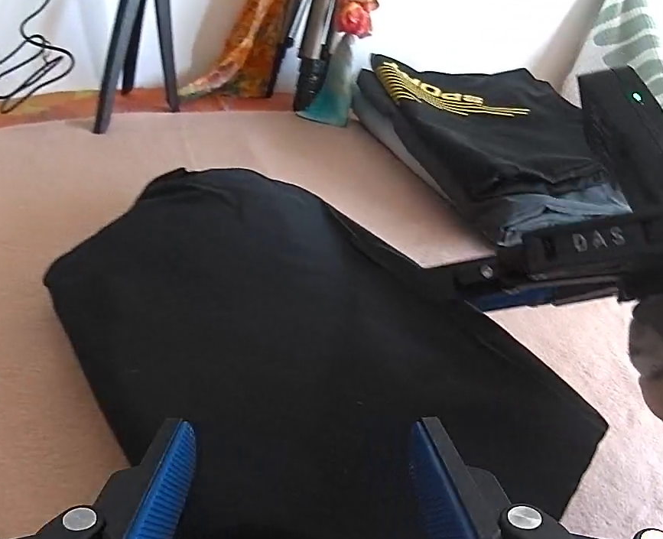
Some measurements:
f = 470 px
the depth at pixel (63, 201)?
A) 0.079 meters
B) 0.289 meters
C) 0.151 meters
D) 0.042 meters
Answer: B
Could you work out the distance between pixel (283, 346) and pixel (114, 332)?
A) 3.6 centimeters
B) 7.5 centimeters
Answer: B
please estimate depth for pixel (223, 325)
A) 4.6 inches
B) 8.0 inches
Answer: B
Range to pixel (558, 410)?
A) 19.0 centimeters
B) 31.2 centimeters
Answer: A
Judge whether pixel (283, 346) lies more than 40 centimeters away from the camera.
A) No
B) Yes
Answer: A
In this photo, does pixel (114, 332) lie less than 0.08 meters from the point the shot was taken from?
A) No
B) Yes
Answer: A
